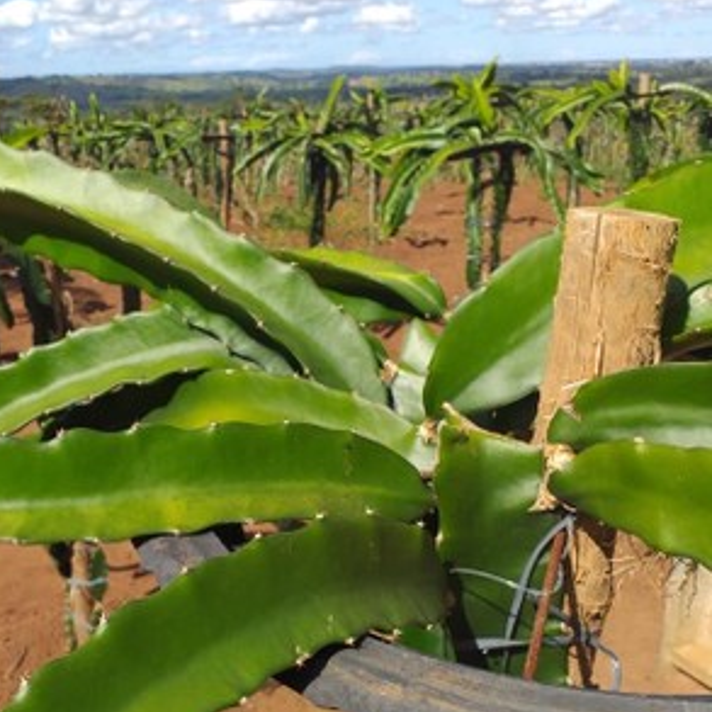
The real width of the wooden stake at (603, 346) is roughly 0.08 meters.
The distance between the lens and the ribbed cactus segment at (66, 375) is 1.49 meters.
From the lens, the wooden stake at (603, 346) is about 1.30 meters away.
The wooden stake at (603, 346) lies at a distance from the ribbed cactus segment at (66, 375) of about 0.50 meters.
